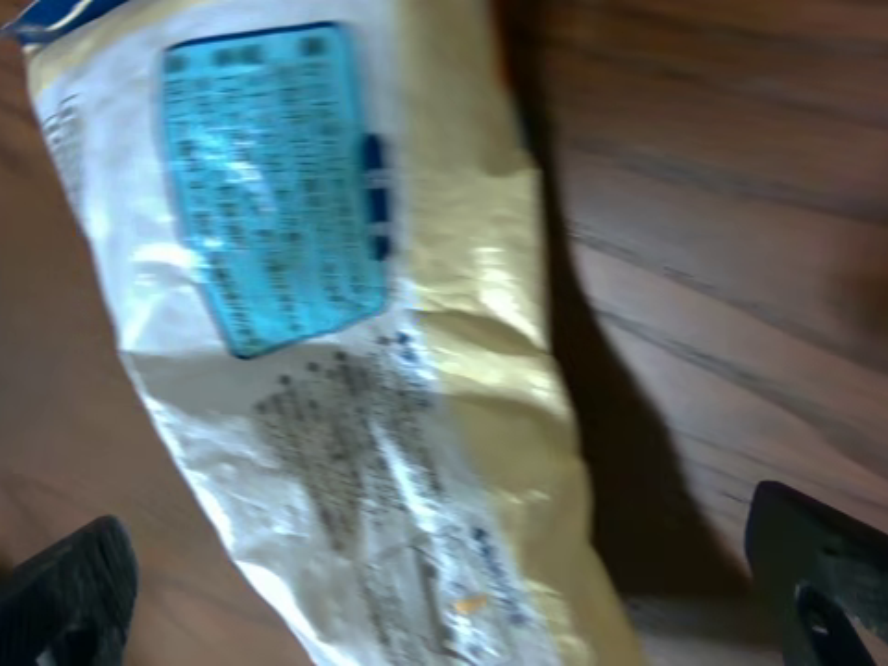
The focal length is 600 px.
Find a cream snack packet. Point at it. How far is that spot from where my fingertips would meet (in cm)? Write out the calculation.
Where the fingertips would meet: pixel (420, 551), depth ≈ 9.5 cm
Cream snack packet: pixel (298, 172), depth ≈ 10.5 cm
Ahead = object depth - fingertip depth = 10.5 - 9.5 = 1.0 cm
Right of the fingertips ≈ -2.1 cm
Down from the fingertips ≈ -6.2 cm
Total distance = √(ahead² + right² + down²) = √(1.0² + (-2.1)² + (-6.2)²) = 6.6 cm
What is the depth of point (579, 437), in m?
0.15
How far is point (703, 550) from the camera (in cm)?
14.6
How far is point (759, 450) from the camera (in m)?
0.13
